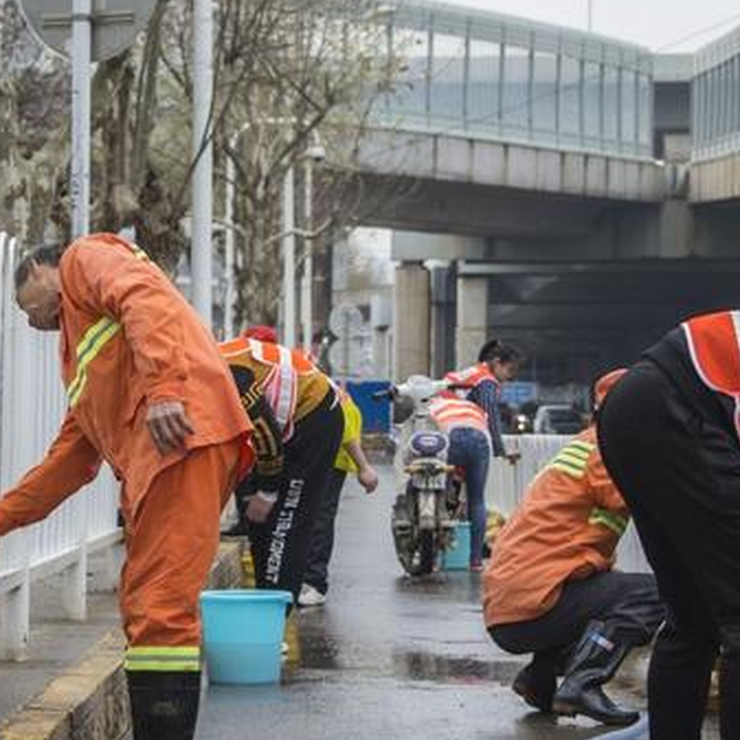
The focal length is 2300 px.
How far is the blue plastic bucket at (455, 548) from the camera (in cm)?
1689.1
